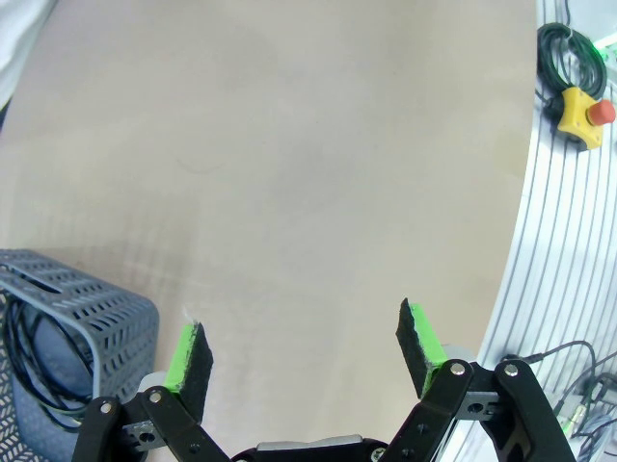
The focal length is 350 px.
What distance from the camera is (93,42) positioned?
0.972ft

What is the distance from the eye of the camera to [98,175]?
30.1cm

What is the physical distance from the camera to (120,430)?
8.1 centimetres

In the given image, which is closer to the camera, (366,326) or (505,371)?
(505,371)

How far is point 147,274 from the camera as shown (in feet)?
0.996

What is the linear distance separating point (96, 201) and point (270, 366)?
23.3 centimetres

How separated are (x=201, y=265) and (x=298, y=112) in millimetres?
163

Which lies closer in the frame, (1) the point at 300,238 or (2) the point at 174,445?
(2) the point at 174,445

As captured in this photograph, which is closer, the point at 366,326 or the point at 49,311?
the point at 49,311

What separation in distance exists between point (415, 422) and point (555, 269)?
52.3 centimetres

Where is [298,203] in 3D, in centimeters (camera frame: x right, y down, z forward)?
(-1.0, -2.8, 30.3)

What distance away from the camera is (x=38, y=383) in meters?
0.300

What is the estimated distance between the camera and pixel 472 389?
89 mm

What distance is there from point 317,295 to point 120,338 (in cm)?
16.9

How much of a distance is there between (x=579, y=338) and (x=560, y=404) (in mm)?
123

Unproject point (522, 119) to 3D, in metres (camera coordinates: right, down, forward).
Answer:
(0.221, -0.121, 0.304)

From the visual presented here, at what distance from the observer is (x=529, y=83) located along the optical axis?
303 millimetres

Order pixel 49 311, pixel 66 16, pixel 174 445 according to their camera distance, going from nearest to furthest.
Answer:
pixel 174 445
pixel 49 311
pixel 66 16

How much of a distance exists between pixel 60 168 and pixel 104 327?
8.26 inches

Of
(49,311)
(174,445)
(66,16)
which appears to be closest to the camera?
(174,445)

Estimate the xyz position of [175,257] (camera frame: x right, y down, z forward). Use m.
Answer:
(-0.122, 0.019, 0.303)

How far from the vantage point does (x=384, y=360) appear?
30.7 cm

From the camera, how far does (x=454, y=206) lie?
1.000ft
